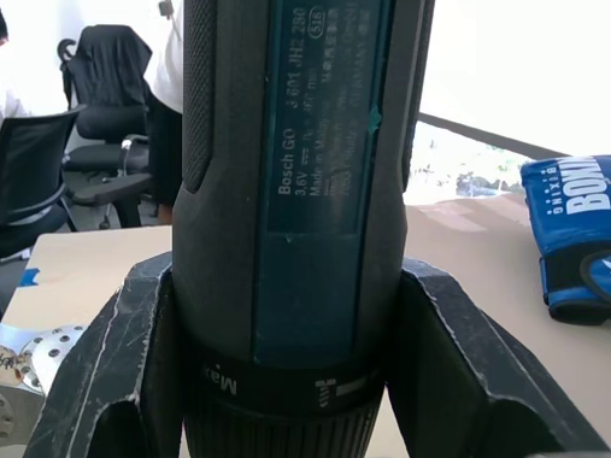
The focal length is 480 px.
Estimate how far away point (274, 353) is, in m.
0.068
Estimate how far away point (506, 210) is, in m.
0.705
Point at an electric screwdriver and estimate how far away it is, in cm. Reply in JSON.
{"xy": [307, 21], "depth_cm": 5.7}
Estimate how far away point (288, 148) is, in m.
0.060
